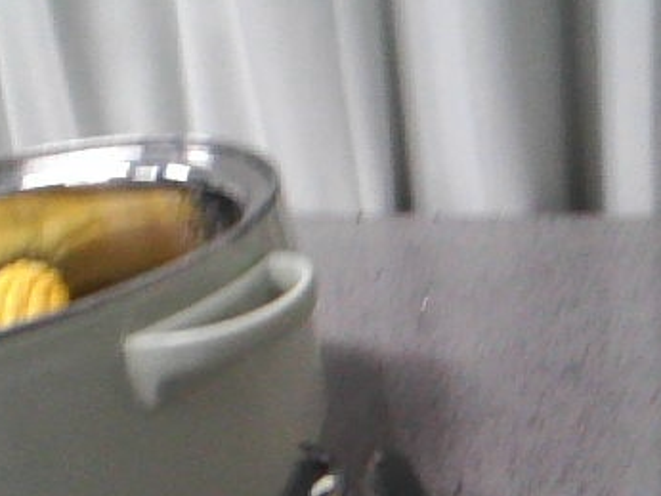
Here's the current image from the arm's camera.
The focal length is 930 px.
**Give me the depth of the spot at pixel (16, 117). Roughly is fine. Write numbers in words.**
eighty-eight centimetres

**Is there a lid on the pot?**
No, the pot is open at the top.

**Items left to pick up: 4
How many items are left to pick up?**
4 items

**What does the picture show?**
A blurry view of a grey-green pot holding yellow and brownish items, on a grey surface in front of pale curtains.

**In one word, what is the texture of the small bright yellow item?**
Ridged

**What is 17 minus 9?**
17 minus 9 is 8.

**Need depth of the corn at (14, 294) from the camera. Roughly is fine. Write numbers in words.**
forty-two centimetres

